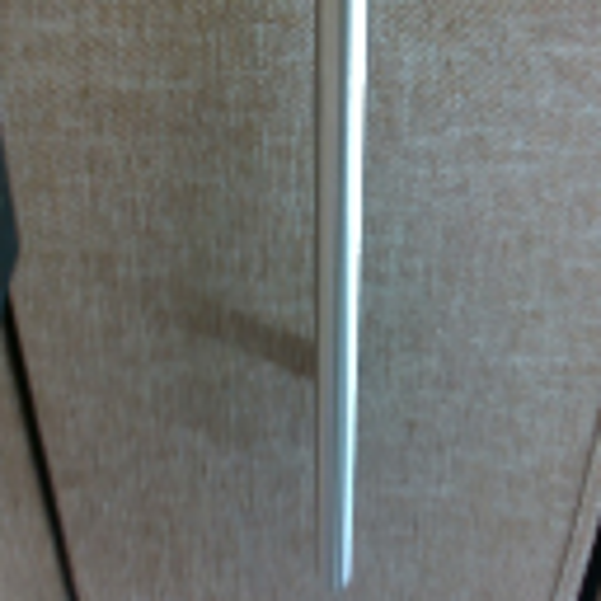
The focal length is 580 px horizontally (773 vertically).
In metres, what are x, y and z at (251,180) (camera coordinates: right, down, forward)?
(-0.014, -0.025, 0.166)

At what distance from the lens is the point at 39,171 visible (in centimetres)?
16.6

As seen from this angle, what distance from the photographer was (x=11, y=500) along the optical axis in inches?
8.60

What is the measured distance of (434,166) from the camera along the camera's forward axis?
0.538 ft

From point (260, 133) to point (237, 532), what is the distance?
4.60 inches

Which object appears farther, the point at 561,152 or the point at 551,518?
the point at 551,518

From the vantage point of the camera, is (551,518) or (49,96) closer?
(49,96)

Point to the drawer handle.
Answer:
(345, 293)

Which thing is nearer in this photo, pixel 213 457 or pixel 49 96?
pixel 49 96

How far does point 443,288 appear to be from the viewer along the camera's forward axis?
17.9cm

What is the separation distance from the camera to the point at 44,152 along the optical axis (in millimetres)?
164

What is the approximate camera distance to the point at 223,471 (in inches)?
8.20

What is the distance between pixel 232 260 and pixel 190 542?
93mm

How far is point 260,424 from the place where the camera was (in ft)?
0.657

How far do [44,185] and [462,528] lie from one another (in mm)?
167

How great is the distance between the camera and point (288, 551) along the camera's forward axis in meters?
0.223

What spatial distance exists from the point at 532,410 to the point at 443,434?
0.030 metres

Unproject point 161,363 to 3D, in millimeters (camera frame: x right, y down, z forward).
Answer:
(-46, 16, 191)
